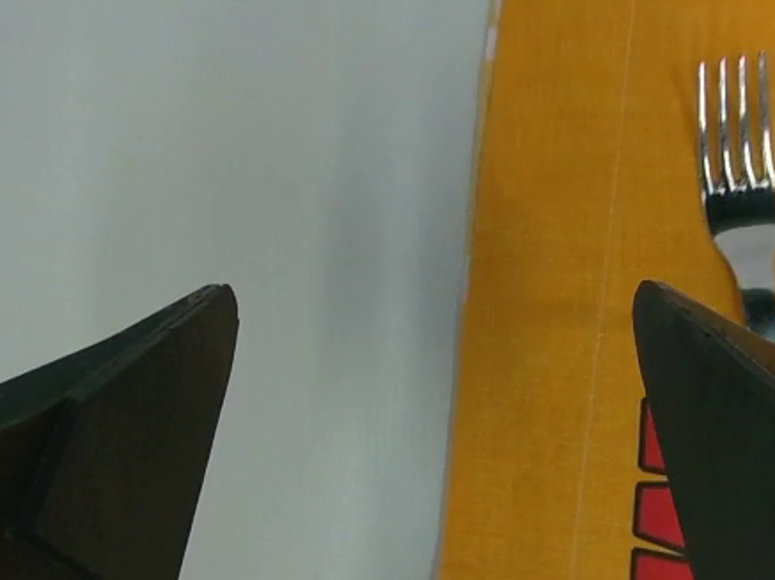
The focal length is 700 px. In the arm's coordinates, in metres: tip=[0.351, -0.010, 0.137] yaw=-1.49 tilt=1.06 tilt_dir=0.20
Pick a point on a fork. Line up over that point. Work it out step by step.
Fork: at (740, 203)
Spot straight below the gripper: (495, 316)
Error right in the picture ~ 0.084 m
Error up in the picture ~ 0.036 m
Picture right, in the arm's axes = (cos(yaw), sin(yaw)) = (cos(-1.49), sin(-1.49)) = (0.081, -0.997)
Picture up, in the arm's axes = (-sin(yaw), cos(yaw)) = (0.997, 0.081)
Move = error right * picture right + error up * picture up = 0.084 * (0.081, -0.997) + 0.036 * (0.997, 0.081) = (0.043, -0.081) m
Target = tip + move = (0.351, -0.010) + (0.043, -0.081) = (0.394, -0.091) m
Distance to move = sqrt(0.043**2 + (-0.081)**2) = 0.092 m
Already lined up (within 0.02 m)? 0.092 >= 0.02, so no
